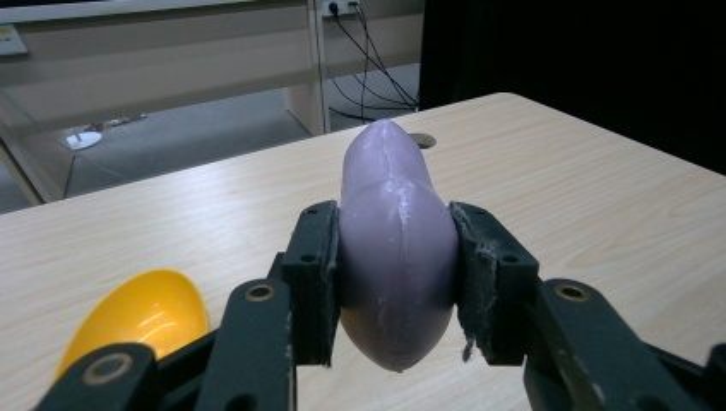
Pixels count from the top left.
Query: Verify: the purple eggplant-shaped toy seen at column 394, row 249 has smaller depth from the camera than the wooden table seen at column 581, row 197.
Result: yes
Query: Verify: the surface at column 199, row 151 has smaller depth from the camera than the surface at column 553, row 153.
Result: no
Query: Verify: the surface at column 420, row 293 has smaller depth from the camera than the surface at column 110, row 83.
Result: yes
Query: Verify: the surface at column 637, row 279 has smaller depth from the camera than the surface at column 264, row 79.
Result: yes
Query: Estimate how far from the lens the surface at column 103, row 151 is. Report lengths in inches.
Result: 91.4 inches
Query: how far between the wooden table seen at column 581, row 197 and the purple eggplant-shaped toy seen at column 394, row 249
Report lengths in inches.
Result: 16.2 inches
